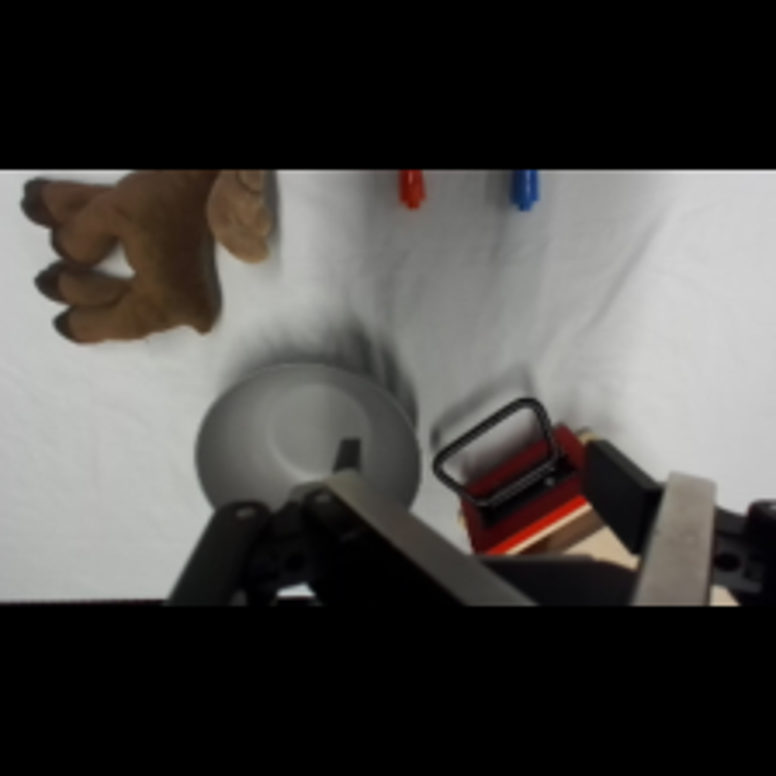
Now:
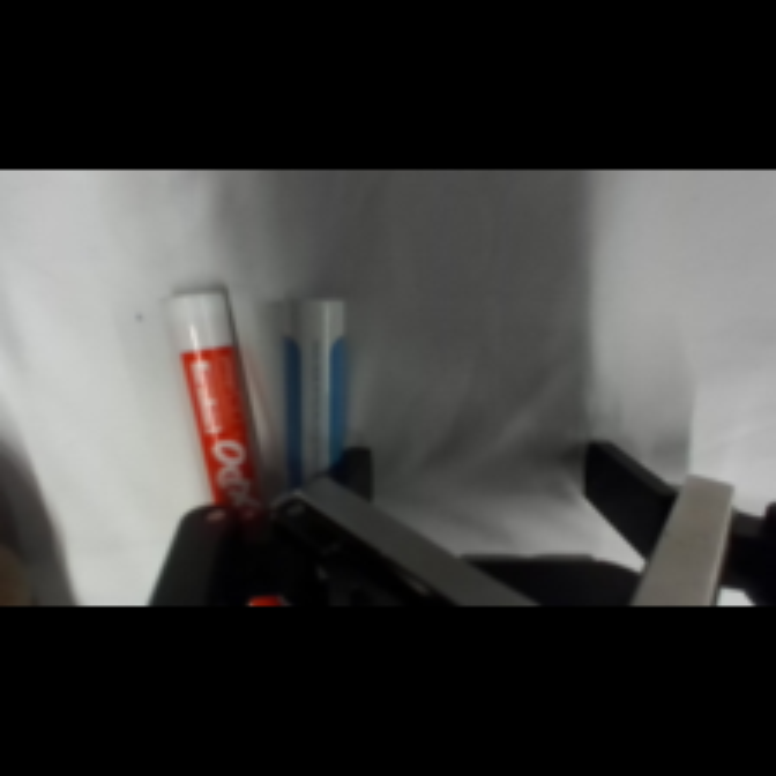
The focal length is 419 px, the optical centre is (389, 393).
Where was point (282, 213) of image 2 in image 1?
out of view
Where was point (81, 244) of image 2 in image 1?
out of view
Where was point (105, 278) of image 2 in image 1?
out of view
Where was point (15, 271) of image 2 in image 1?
out of view
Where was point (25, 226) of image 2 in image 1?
out of view
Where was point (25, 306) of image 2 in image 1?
out of view
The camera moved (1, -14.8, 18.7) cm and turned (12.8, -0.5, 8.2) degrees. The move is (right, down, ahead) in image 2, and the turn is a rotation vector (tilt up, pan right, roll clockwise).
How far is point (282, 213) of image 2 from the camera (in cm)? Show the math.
Match in image 1: out of view, so can't triangulate
Estimated depth: about 13.0 cm
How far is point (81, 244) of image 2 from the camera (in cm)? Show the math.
Match in image 1: out of view, so can't triangulate
Estimated depth: about 12.8 cm
